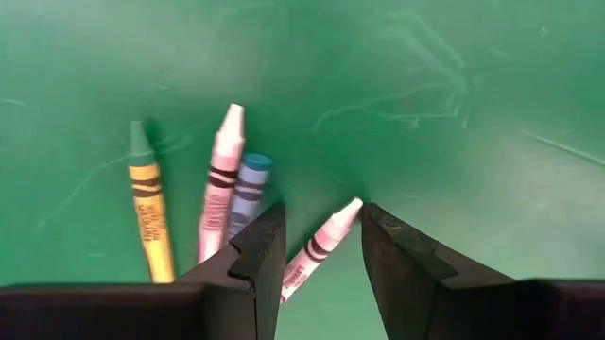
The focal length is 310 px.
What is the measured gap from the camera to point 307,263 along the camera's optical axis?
11.4cm

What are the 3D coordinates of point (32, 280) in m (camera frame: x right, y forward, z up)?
(-0.113, 0.128, -0.047)

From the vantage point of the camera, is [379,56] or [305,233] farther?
[305,233]

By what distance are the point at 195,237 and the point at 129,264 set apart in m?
0.032

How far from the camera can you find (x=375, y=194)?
0.106 m

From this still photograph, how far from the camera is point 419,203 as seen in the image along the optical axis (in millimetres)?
106

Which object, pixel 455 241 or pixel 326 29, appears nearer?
pixel 326 29

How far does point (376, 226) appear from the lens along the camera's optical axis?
8.9cm

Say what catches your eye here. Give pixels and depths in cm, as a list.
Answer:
- yellow crayon (147, 210): 10.5 cm
- pink-white crayon (319, 250): 11.1 cm

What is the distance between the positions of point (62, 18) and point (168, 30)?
0.106 ft

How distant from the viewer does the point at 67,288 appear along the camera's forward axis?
35mm

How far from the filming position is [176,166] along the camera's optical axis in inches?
4.18

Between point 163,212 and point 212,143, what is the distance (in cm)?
3.1

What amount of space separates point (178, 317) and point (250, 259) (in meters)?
0.032

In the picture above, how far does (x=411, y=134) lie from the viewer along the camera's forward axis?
0.098 meters

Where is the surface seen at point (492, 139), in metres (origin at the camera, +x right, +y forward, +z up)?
(0.061, 0.097, 0.009)

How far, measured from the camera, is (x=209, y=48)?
0.302 feet
